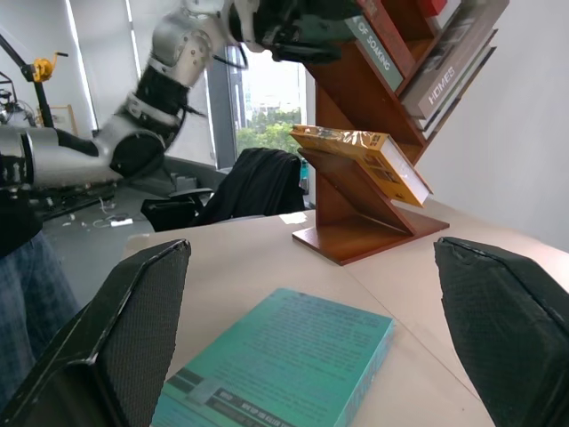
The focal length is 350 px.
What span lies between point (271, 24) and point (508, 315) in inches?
15.73

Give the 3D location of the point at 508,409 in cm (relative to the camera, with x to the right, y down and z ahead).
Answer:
(4.6, 3.9, 6.9)

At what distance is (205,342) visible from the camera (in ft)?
1.424

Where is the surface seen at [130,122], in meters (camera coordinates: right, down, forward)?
(-0.184, -0.115, 0.427)

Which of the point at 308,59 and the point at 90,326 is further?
the point at 308,59

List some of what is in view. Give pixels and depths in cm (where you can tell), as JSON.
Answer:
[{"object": "bookshelf", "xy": [355, 228]}, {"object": "book", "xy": [360, 160], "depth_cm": 54.8}, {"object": "black jacket", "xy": [259, 182]}]

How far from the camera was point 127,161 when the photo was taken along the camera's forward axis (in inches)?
17.16

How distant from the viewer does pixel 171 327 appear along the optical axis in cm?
8.6

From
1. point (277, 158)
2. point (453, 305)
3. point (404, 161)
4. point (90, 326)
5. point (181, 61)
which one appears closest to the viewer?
point (90, 326)

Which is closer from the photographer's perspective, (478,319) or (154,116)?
(478,319)

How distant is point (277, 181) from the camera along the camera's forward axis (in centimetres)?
117.7

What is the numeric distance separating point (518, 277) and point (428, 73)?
0.541 m

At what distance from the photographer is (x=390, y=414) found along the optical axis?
31.3 centimetres

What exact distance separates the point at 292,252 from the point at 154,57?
393 millimetres

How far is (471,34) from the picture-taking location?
510 millimetres

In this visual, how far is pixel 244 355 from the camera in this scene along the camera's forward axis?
37.0 centimetres

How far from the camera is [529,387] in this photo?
0.063m

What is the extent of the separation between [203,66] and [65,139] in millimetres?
182
